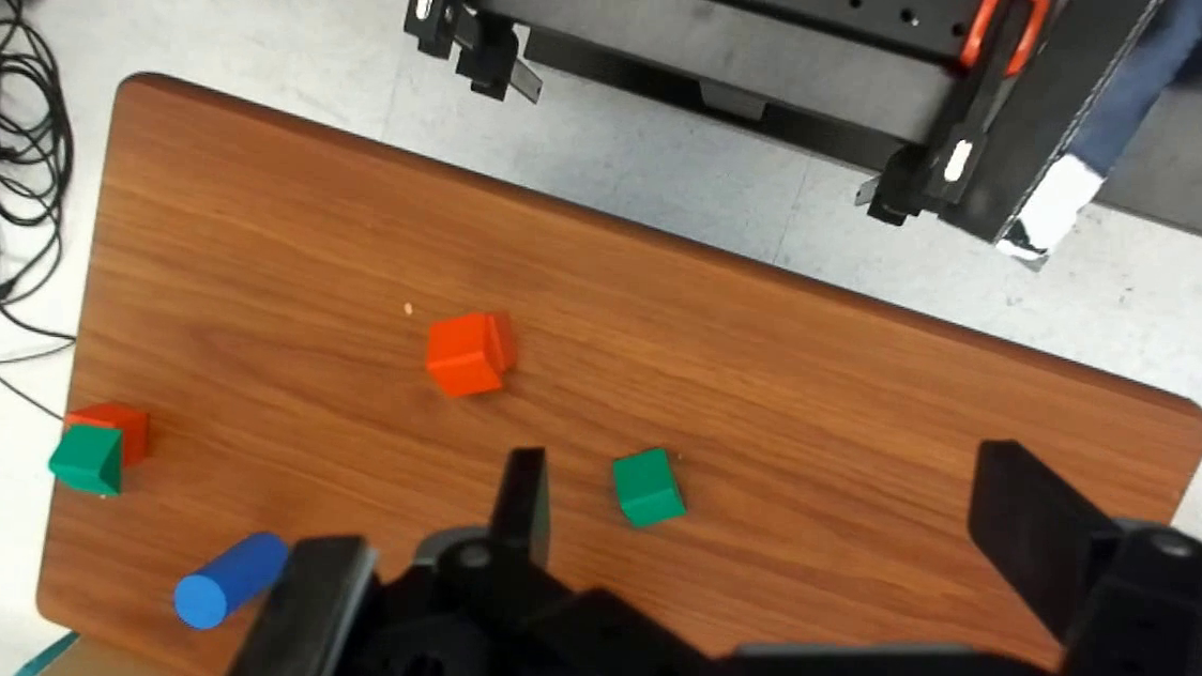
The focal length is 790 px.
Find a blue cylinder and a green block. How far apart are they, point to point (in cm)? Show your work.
Blue cylinder: pixel (242, 570), depth ≈ 41.8 cm
Green block: pixel (647, 488), depth ≈ 40.6 cm
Offset in the image plane ≈ 21.9 cm
Depth offset = 41.8 - 40.6 = 1.2 cm
Straight-line distance = sqrt(offset in the image plane^2 + depth offset^2) = sqrt(21.9^2 + 1.2^2) = 21.9 cm
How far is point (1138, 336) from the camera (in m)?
1.060
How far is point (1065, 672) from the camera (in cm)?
8.3
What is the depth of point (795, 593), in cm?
42.3
